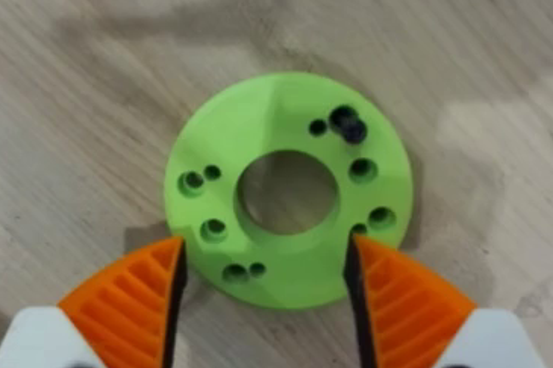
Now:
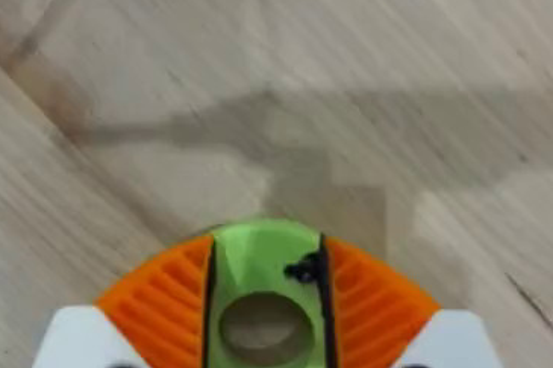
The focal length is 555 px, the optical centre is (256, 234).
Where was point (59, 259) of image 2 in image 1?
[66, 118]
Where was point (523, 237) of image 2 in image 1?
out of view
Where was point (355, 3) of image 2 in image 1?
out of view
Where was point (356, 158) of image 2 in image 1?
out of view
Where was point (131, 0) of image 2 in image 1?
out of view
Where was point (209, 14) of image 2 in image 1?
out of view
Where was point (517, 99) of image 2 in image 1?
out of view
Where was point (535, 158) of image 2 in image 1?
out of view
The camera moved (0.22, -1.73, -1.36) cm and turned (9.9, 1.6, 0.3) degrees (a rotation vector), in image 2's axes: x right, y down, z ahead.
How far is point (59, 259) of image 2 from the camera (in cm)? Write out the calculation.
In image 1: (66, 118)
Lens distortion: small
Without the rotation = (66, 118) rotated by (-9.9, -1.6, -0.3) degrees = (52, 216)
Parallax in y = 216 − 259 = -43 px
Pixels from centre = 216 − 234 = -18 px
Depth = (focal length × move down − pixels from centre × move ahead) ÷ parallax = (555 × (-1.73) − (-18) × (-1.36)) ÷ (-43) = (-960.15 − 24.48) ÷ (-43) = -984.63 ÷ (-43) = 22.9 cm
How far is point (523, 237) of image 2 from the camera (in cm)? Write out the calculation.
In image 1: out of view, so can't triangulate
Depth ≈ 21.9 cm
